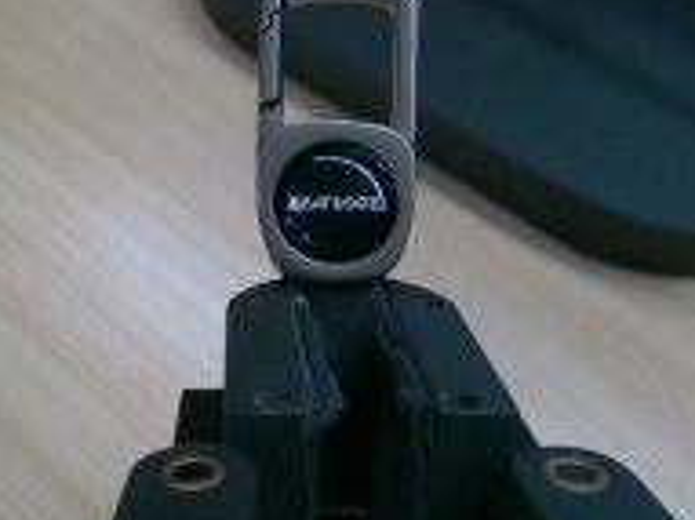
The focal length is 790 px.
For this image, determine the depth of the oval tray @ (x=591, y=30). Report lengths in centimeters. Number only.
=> 34
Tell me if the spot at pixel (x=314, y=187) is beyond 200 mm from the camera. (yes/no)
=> no
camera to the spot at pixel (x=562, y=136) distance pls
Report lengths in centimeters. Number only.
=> 32
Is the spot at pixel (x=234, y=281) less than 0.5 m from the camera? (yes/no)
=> yes
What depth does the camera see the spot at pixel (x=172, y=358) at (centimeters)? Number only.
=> 27
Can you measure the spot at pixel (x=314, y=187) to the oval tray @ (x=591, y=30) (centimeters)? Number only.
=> 29
